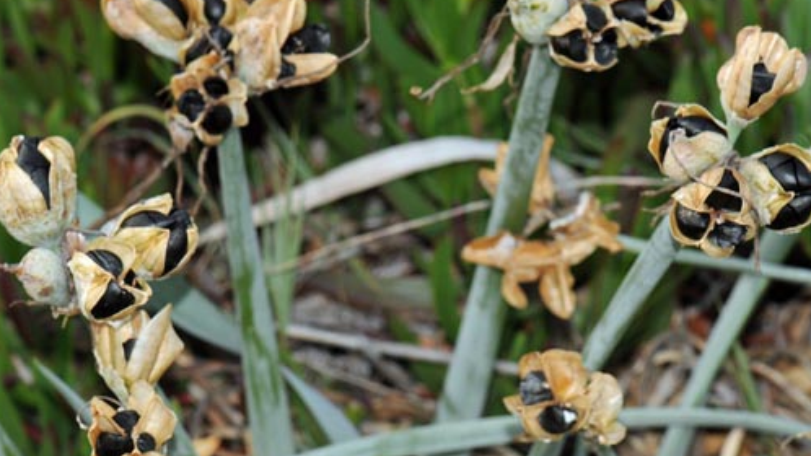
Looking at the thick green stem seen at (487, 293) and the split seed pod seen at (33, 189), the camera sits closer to the split seed pod.
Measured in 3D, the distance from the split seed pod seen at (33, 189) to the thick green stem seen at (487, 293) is 8.3 in.
